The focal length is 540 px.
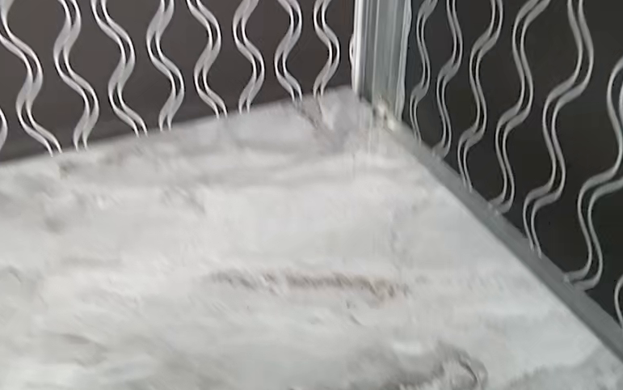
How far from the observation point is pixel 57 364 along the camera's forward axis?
294mm

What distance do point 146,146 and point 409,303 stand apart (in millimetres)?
255

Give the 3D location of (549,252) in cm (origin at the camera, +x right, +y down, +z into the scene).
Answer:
(17.0, 3.6, 43.2)

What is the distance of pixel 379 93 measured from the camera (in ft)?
1.890

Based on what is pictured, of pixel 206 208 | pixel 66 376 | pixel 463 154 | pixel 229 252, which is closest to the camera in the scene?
pixel 66 376

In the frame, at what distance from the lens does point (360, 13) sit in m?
0.542

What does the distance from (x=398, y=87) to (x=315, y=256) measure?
0.872 ft

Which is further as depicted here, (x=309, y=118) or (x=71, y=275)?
(x=309, y=118)

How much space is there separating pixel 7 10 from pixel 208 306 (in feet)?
0.948

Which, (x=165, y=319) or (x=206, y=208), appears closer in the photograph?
(x=165, y=319)

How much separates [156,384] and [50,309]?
0.290 feet

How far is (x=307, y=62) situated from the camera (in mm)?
549

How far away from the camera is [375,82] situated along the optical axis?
0.573 metres

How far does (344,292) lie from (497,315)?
85mm

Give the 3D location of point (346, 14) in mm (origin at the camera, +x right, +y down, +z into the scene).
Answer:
(31, -171, 539)

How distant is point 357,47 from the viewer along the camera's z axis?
1.842 ft

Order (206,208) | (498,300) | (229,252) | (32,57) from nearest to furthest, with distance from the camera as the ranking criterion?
(498,300)
(229,252)
(206,208)
(32,57)

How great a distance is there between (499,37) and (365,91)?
178mm

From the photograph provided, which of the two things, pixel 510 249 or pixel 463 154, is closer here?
pixel 510 249

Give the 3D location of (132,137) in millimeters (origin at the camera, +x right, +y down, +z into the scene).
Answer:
(-165, -49, 472)

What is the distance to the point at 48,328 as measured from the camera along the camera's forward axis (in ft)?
1.020

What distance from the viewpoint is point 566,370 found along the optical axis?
0.307 meters

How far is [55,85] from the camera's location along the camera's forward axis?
455mm
